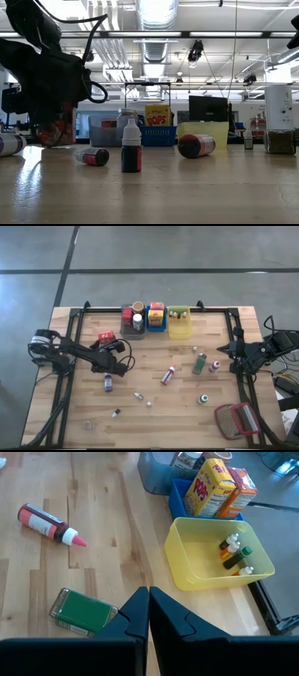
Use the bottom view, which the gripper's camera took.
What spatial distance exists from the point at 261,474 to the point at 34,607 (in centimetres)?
269.1

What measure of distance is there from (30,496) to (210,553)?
1.255ft

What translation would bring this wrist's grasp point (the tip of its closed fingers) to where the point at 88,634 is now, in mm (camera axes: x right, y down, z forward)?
(-83, 75, 153)

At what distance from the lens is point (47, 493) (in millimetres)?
383

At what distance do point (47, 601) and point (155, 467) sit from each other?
339 mm

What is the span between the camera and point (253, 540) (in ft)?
1.392

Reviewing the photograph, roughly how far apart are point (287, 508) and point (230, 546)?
7.052 ft

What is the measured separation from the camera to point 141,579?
36.0 cm

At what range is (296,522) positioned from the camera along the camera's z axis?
2053 millimetres

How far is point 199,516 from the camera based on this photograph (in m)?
0.434

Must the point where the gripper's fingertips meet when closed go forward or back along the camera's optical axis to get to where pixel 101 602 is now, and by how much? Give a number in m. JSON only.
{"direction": "forward", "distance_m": 0.162}

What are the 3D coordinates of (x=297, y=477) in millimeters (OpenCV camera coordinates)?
(1782, -1046, 2576)

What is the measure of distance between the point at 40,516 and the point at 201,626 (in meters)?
0.324

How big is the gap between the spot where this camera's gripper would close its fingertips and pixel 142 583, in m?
0.247

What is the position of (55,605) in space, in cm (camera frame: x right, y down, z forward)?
(-12.0, 5.4, 25.0)

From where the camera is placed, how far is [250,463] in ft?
7.862

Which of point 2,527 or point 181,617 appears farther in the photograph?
point 2,527

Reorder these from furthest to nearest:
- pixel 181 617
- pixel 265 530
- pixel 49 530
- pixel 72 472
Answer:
1. pixel 265 530
2. pixel 72 472
3. pixel 49 530
4. pixel 181 617

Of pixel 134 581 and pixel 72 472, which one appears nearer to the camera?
pixel 134 581

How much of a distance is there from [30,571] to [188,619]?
0.300 metres

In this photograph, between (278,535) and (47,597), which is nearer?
(47,597)

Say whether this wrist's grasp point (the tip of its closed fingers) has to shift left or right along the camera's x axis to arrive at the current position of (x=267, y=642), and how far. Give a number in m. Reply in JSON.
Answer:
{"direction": "right", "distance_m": 0.019}

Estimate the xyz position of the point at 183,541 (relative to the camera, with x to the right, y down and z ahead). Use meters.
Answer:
(0.071, -0.048, 0.436)

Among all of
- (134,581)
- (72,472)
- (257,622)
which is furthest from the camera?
(72,472)

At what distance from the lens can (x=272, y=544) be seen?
1.741 meters

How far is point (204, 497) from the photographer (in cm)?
41.2

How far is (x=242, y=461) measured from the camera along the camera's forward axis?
93.65 inches
